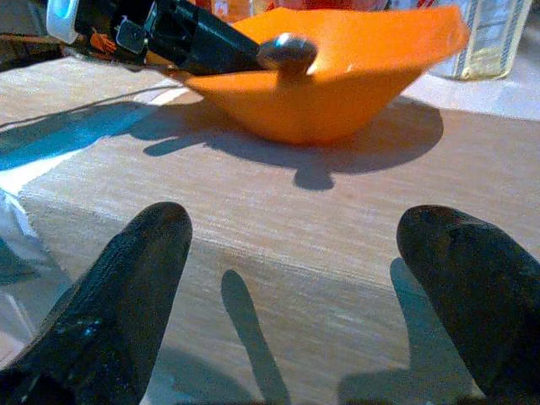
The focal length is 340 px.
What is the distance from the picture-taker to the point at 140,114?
265mm

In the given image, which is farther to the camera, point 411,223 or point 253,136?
point 253,136

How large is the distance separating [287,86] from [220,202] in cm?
6.3

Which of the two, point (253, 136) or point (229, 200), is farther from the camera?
point (253, 136)

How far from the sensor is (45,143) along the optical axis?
21.9cm

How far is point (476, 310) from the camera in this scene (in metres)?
0.071

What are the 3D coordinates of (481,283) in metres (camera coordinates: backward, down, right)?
(-0.069, 0.017, 0.043)

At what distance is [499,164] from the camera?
20.6cm

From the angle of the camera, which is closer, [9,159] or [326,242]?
[326,242]

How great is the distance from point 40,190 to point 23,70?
0.268 meters

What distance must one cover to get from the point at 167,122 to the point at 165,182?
0.087 m

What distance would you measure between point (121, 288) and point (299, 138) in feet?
0.506

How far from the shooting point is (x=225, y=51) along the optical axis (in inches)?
7.59

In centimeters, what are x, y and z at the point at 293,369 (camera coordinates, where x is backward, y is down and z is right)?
(-17.9, 9.0, 1.1)

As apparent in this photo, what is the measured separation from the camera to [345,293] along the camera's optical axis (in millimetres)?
129

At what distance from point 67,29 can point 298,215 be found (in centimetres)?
14.7

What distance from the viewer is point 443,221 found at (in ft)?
0.279

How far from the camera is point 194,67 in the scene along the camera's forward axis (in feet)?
0.629

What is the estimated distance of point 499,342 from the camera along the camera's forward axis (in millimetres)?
65

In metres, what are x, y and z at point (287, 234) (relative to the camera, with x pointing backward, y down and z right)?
(-0.148, 0.015, 0.007)

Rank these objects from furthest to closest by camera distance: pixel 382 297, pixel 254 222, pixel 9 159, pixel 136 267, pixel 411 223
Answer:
pixel 9 159
pixel 254 222
pixel 382 297
pixel 411 223
pixel 136 267

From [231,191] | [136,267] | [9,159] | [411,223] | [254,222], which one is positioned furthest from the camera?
[9,159]

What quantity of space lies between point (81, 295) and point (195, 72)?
0.161 meters
